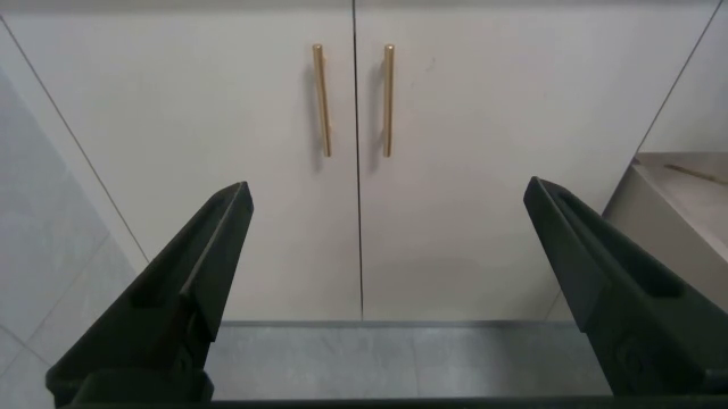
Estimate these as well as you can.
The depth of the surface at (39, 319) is 0.468 m.
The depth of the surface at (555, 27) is 0.393 m.
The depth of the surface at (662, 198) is 0.510 m.
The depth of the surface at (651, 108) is 0.463 m.
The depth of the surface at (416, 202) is 0.557 m.
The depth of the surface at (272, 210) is 0.563 m.
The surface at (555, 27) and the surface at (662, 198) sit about 0.303 m from each other.
